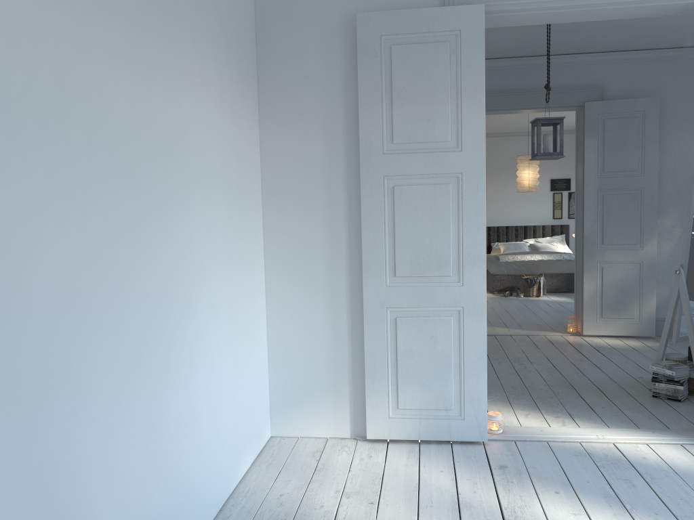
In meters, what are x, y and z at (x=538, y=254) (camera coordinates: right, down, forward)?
(3.08, -0.26, 9.65)

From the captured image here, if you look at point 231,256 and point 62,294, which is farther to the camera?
point 231,256

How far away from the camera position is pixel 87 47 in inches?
64.8

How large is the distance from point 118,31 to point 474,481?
2399 millimetres

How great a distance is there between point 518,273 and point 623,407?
5828 mm

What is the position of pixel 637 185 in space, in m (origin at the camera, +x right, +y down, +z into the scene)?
(2.83, -0.84, 5.86)

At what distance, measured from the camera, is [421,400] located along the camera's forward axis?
10.9 ft

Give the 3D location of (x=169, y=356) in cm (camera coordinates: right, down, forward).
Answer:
(-63, 31, 215)

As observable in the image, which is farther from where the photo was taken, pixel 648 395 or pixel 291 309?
pixel 648 395

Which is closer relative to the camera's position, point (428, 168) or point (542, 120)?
point (428, 168)

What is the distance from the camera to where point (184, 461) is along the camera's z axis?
7.44 feet

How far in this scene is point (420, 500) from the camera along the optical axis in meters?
2.69

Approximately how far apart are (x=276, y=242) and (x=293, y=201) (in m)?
0.25

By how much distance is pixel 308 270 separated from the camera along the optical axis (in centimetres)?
341

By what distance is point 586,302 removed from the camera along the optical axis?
20.0 ft

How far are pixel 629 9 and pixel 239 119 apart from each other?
6.92 feet

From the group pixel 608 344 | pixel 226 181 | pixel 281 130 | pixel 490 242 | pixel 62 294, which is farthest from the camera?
pixel 490 242

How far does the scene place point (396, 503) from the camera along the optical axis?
2.66 meters

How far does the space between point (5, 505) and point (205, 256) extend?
4.43 feet

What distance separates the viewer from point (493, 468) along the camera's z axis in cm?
300

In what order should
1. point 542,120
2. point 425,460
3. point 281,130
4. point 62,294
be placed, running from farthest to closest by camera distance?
point 542,120
point 281,130
point 425,460
point 62,294

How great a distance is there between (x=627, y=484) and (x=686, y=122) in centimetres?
445

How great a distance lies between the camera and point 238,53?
3.01 metres
